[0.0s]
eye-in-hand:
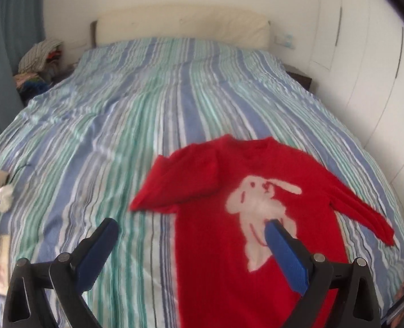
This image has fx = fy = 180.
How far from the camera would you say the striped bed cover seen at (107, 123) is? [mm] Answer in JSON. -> {"value_mm": 497}
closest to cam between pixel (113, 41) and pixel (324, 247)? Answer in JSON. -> {"value": "pixel (324, 247)"}
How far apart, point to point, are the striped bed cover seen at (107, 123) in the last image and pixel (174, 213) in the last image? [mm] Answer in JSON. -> {"value_mm": 390}
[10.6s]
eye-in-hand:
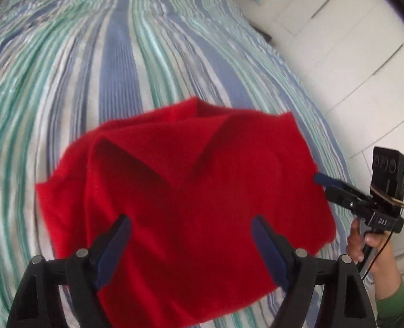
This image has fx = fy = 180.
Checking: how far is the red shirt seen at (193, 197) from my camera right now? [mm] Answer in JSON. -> {"value_mm": 149}
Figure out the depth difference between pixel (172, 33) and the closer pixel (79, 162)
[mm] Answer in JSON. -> {"value_mm": 202}
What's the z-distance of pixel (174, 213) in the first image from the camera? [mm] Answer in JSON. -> {"value_mm": 303}
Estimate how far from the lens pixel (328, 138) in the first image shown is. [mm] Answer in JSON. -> {"value_mm": 521}
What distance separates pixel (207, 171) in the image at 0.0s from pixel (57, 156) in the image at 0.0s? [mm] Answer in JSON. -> {"value_mm": 430}
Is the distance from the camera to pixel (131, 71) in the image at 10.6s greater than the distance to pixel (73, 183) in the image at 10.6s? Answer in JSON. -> {"value": true}
